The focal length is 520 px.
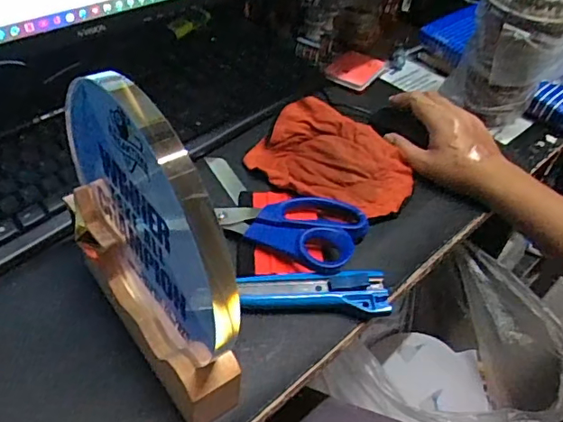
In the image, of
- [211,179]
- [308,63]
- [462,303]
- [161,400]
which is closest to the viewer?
[161,400]

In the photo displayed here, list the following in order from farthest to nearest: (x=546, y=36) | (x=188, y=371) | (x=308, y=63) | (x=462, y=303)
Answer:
(x=462, y=303), (x=308, y=63), (x=546, y=36), (x=188, y=371)

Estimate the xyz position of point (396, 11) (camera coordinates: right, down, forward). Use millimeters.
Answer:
(172, -298, 774)

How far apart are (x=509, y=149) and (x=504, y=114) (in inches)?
1.70

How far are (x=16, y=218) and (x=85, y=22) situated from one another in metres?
0.206

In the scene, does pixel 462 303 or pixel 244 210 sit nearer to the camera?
pixel 244 210

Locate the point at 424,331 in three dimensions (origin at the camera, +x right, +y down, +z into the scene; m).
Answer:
(0.222, 0.187, 0.807)

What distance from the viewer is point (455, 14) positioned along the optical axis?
2.448ft

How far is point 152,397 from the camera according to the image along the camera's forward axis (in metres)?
0.350

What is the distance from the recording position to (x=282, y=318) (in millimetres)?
404

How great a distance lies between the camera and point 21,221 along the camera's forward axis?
422 millimetres

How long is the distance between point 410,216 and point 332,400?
0.210m

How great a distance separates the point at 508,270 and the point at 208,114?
448 mm

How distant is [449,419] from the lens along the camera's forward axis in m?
0.588

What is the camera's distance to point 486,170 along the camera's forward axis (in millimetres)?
521

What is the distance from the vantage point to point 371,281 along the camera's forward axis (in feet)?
1.381

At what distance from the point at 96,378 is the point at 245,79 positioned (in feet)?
1.255

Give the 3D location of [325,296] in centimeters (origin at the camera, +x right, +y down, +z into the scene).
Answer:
(3.4, 6.7, 40.8)

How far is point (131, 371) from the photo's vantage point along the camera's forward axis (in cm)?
36.2

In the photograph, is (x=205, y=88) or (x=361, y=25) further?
(x=361, y=25)

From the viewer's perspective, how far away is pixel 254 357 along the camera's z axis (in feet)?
1.246

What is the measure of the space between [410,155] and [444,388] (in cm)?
38.9

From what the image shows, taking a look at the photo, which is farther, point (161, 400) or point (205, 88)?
point (205, 88)
